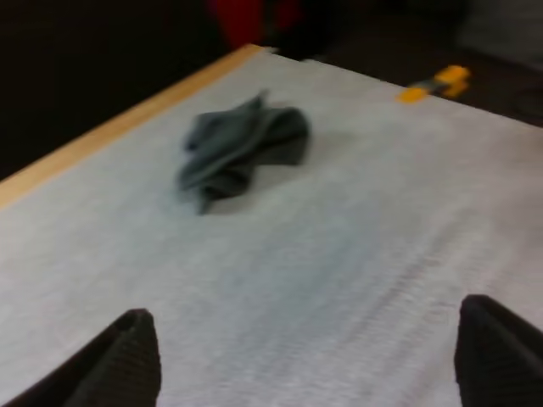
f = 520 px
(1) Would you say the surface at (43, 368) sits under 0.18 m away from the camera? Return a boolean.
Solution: false
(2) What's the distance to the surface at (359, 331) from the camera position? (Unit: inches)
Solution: 18
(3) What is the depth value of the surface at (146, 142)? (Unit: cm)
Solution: 69
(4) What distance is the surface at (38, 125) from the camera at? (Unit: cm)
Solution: 74
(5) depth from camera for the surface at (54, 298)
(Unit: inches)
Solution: 20
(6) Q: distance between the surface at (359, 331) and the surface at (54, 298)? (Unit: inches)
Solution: 12
